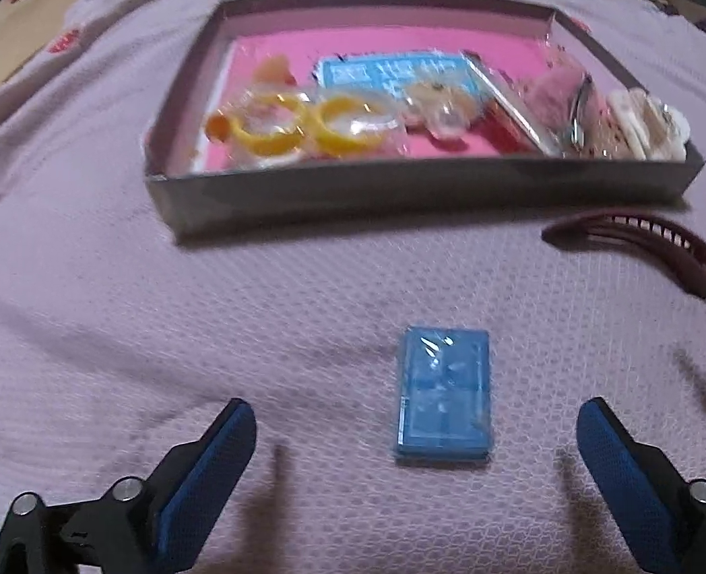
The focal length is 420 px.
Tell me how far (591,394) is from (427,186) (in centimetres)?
11.2

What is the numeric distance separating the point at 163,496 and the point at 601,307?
178 mm

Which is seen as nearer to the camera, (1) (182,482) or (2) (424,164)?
(1) (182,482)

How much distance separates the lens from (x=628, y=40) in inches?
13.56

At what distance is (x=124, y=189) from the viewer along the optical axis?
0.203 meters

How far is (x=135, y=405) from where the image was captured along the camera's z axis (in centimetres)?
14.0

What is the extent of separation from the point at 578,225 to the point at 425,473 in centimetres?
13.1

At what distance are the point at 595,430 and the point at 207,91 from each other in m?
0.281

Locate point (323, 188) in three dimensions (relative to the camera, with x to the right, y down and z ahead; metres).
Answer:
(-0.013, -0.041, 0.170)

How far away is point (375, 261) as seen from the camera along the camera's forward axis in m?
0.175

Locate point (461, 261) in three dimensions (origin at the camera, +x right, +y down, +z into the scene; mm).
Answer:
(47, -11, 174)

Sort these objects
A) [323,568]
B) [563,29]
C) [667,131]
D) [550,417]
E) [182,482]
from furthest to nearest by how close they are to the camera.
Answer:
1. [563,29]
2. [667,131]
3. [550,417]
4. [323,568]
5. [182,482]

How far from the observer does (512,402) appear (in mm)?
141

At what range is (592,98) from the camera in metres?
0.183

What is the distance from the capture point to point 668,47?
0.360m

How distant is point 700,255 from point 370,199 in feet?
0.549

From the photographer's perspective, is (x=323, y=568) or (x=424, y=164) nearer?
(x=323, y=568)

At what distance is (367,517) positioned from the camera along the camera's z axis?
12.2cm

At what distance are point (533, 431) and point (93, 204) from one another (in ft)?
0.798

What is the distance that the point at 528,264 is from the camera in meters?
0.173

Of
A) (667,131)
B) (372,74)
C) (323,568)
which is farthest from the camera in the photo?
(372,74)

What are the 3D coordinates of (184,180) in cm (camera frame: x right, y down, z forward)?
(-7.0, -4.3, 15.6)

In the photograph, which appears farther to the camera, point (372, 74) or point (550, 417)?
point (372, 74)
